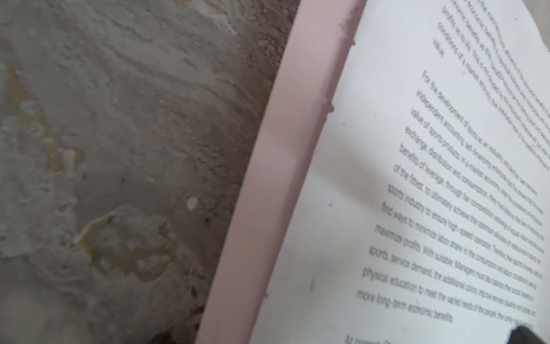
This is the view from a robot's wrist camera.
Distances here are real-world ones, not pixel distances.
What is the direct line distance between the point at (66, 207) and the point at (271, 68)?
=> 6.6 centimeters.
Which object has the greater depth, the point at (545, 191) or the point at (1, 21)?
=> The point at (545, 191).
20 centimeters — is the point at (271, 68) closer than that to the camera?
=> Yes.
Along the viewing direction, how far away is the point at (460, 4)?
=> 13.5 centimeters.
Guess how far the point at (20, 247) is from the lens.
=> 9.5 centimeters.
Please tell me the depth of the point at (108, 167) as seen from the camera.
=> 10.3 centimeters.
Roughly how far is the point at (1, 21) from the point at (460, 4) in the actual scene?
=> 14.4 centimeters.
